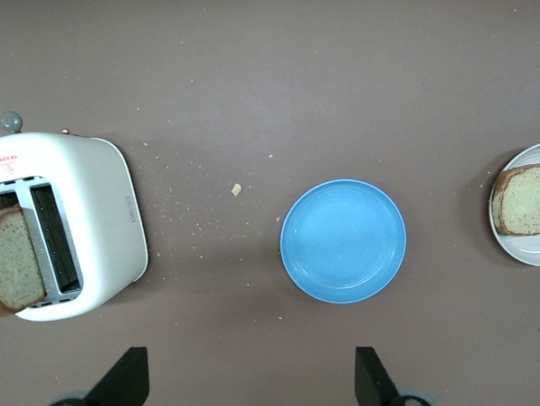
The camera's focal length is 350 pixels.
Question: If the camera panned left, would the toaster's distance from the centre of the view grow?
Answer: No.

Question: To close up the packing gap between the gripper and the toaster, which direction should the toaster be pushed, as seen from the camera, left or right?
Answer: Right.

